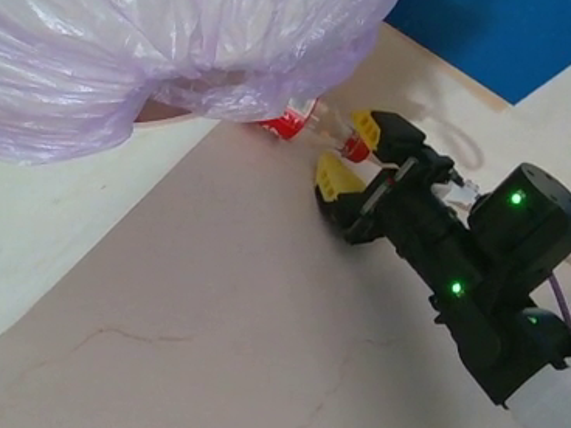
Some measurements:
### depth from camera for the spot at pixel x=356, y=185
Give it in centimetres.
Approx. 60.5 centimetres.

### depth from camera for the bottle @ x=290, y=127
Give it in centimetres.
Approx. 58.7 centimetres.

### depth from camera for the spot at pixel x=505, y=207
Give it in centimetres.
Approx. 47.7 centimetres.

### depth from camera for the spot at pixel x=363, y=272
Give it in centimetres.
Approx. 59.9 centimetres.

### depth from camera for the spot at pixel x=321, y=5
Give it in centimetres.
Approx. 15.3 centimetres.

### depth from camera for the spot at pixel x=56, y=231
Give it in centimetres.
Approx. 21.3 centimetres.

